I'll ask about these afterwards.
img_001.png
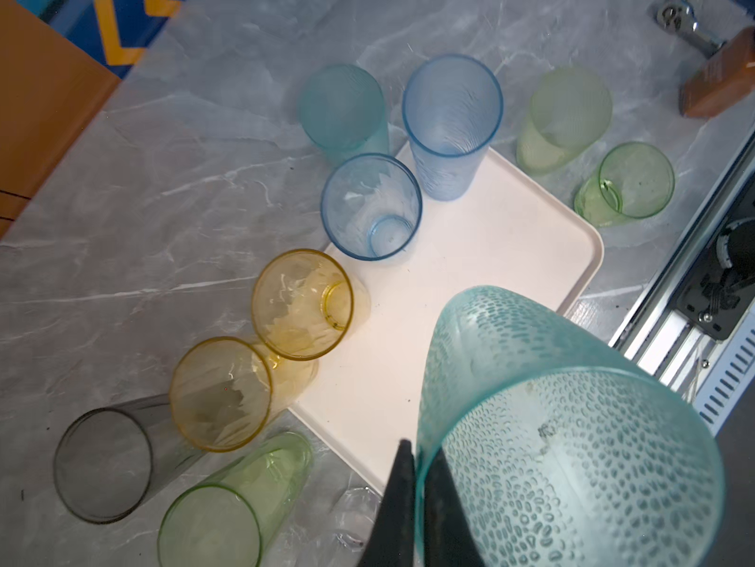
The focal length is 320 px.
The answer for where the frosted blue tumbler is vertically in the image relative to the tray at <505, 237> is up.
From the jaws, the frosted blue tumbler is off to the right as seen in the photo.
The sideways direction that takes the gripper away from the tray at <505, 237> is left.
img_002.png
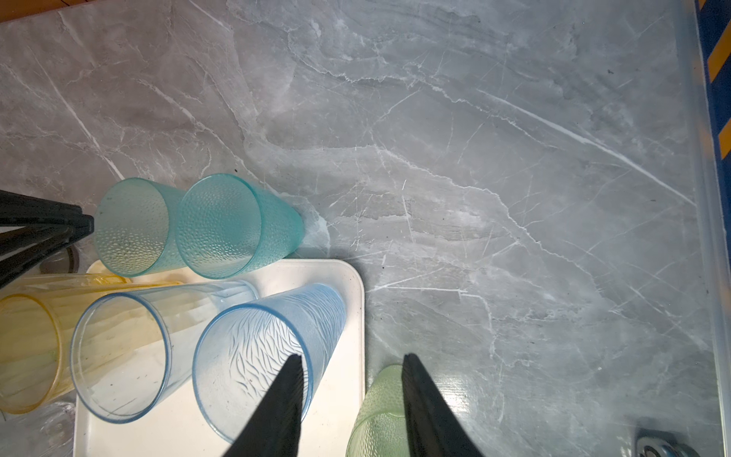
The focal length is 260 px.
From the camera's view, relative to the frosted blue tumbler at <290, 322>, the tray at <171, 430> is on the left.
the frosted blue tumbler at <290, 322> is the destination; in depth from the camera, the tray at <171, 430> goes closer
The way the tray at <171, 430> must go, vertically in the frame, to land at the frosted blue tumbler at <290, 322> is up.
